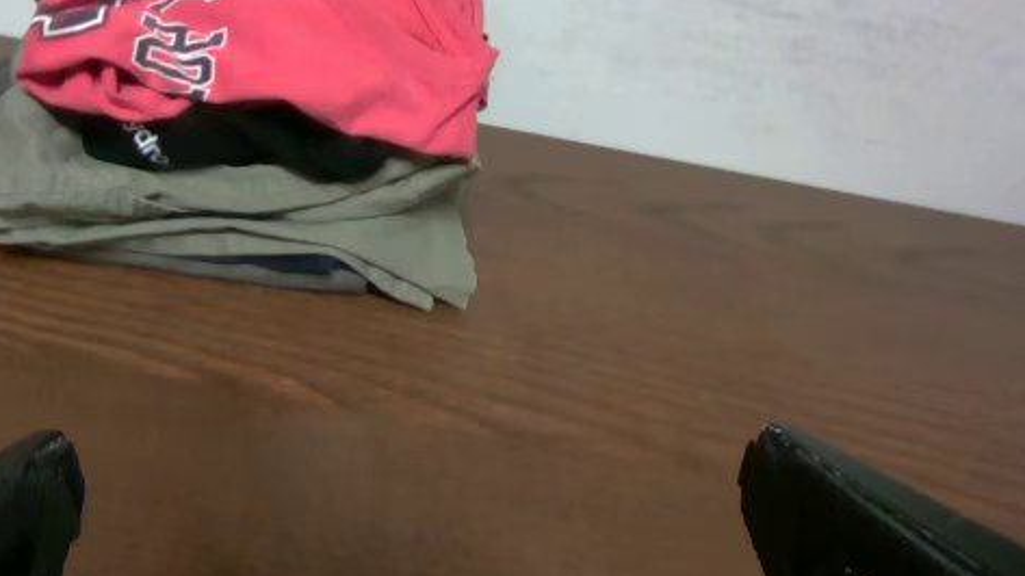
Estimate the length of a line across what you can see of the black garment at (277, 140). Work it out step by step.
True size ≈ 16.7 cm
Opposite edges: (69, 126), (395, 148)
Size in pixels = √((395 - 69)² + (148 - 126)²) = 327 px
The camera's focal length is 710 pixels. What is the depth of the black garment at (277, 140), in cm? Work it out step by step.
Distance = focal length · true size / size in pixels = 710 · 16.7 / 327 = 36.3 cm
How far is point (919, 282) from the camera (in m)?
0.514
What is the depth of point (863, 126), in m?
0.609
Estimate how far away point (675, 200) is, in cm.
56.9
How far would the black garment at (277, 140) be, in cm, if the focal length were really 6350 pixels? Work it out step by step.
Distance = focal length · true size / size in pixels = 6350 · 16.7 / 327 = 324.3 cm
